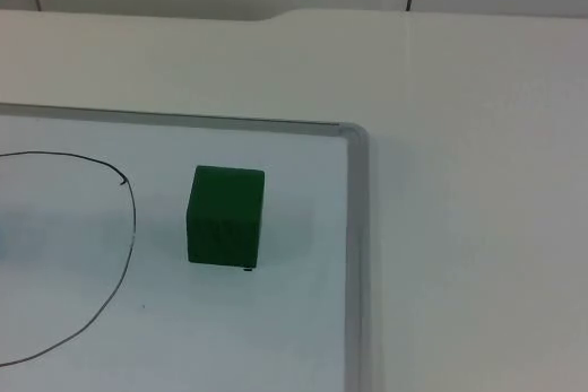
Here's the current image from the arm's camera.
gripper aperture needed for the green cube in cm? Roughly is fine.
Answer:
5 cm
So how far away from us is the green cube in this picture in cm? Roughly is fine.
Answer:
45 cm
